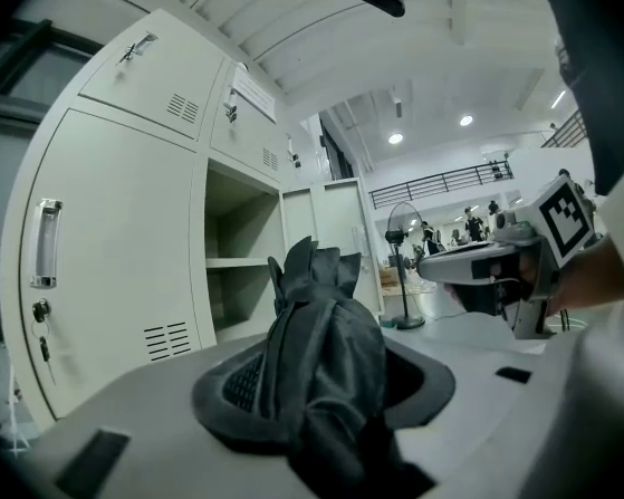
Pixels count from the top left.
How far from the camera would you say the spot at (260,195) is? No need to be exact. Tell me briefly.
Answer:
The spot at (260,195) sits about 0.6 meters away.
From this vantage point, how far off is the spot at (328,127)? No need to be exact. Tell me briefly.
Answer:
Looks like 3.9 meters.
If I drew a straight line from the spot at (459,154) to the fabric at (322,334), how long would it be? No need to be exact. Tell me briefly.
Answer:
About 7.2 meters.
